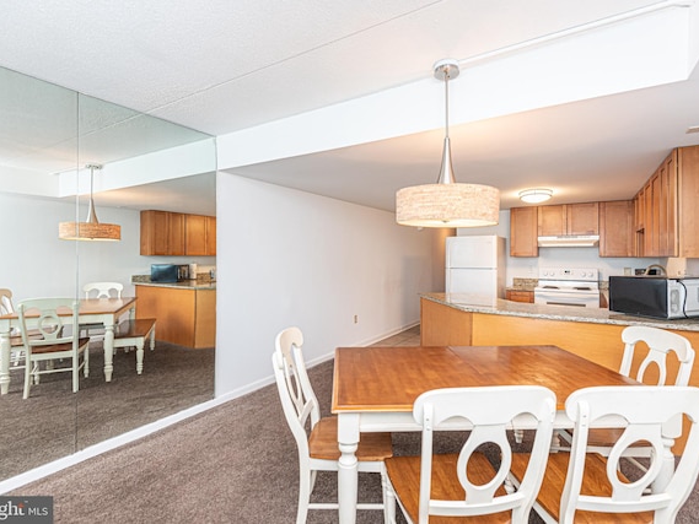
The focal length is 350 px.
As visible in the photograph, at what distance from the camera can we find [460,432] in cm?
259

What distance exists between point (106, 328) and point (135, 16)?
195 centimetres

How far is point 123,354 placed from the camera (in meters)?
2.55

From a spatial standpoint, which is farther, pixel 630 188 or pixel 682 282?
pixel 630 188

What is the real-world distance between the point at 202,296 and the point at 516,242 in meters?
4.25

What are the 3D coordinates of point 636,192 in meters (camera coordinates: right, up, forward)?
(3.24, 0.79, 3.80)

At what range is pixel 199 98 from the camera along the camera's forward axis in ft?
7.96

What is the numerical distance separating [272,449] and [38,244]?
193 centimetres

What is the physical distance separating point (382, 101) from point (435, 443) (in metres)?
2.39

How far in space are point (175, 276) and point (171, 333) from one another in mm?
482

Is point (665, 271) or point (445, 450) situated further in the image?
point (665, 271)

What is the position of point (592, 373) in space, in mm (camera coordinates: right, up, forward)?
(1199, -549, 1668)

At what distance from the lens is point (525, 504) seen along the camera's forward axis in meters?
1.10

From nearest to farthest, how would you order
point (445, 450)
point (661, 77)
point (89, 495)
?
1. point (661, 77)
2. point (89, 495)
3. point (445, 450)

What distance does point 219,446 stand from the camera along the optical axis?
2.42m

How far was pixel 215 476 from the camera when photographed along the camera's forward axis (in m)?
2.07

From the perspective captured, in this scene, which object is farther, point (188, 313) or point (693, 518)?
point (188, 313)

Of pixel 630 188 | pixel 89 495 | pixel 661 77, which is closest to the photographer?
pixel 661 77

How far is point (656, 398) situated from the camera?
101 centimetres

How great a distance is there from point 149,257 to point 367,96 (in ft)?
6.64

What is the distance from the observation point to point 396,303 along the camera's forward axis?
5.89 meters

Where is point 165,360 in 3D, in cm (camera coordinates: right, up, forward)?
(-151, -81, 291)

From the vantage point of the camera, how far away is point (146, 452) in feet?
7.74
